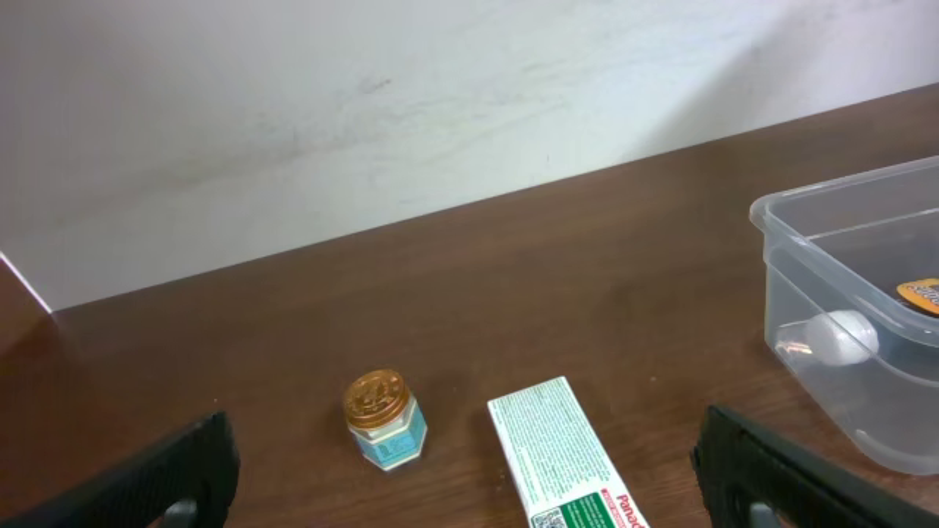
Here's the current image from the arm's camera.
how much left or right till im lined up with the box located at (575, 496)
(A) 0.050 meters left (B) 0.050 meters right
Answer: (B) 0.050 meters right
lateral offset of the small gold-lidded jar located at (383, 411) from the gripper fingers?
(A) 0.050 meters left (B) 0.050 meters right
Answer: (A) 0.050 meters left
My camera shows the box located at (575, 496); should I move up or down in this frame to point straight at it?
(A) up (B) down
Answer: (B) down
Tell me how much farther the gripper must advance to line up with the small gold-lidded jar located at (383, 411).
(A) 0.239 meters (B) 0.140 meters (C) 0.406 meters
Answer: (B) 0.140 meters
How far ahead of your fingertips is the container located at (848, 228), counting only the way the gripper faces?
(A) 0.124 meters (B) 0.290 meters (C) 0.190 meters (D) 0.444 meters
Answer: (C) 0.190 meters
If the gripper moves 0.2 meters in the direction it points, is it still short of the box located at (575, 496), or not?
(A) No (B) Yes
Answer: (A) No
